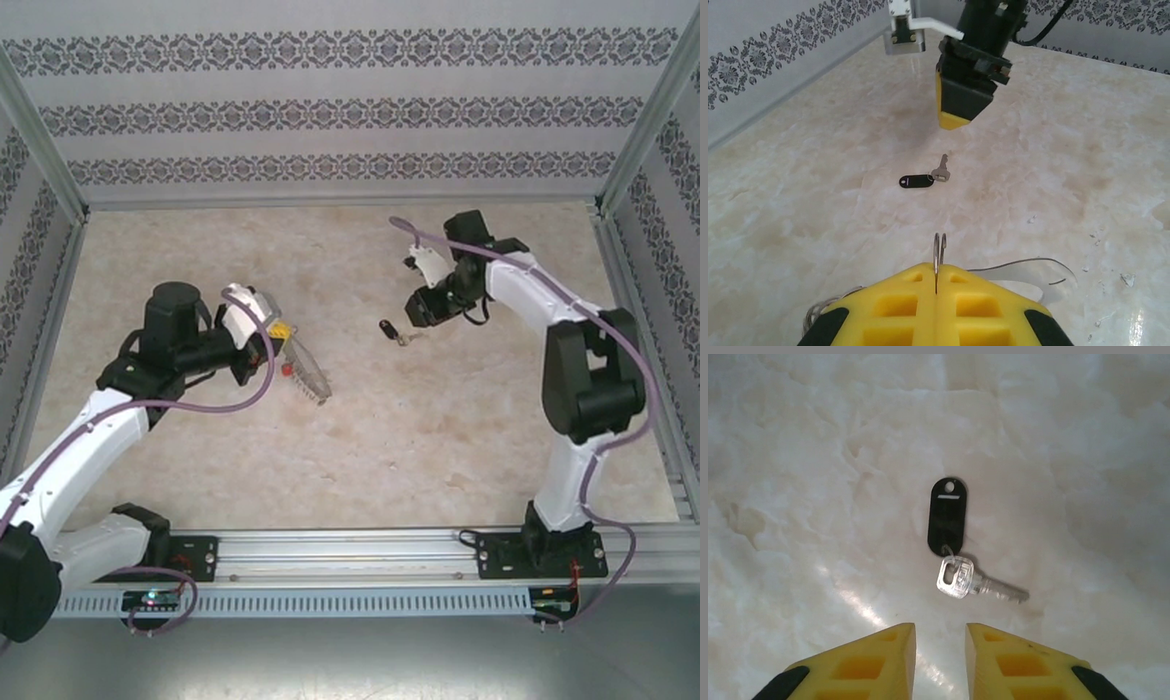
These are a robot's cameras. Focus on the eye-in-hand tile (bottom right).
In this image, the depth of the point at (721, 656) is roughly 23cm.
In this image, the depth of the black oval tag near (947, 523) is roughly 17cm.
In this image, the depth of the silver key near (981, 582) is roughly 17cm.
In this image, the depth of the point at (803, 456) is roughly 20cm.
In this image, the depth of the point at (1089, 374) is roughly 15cm.
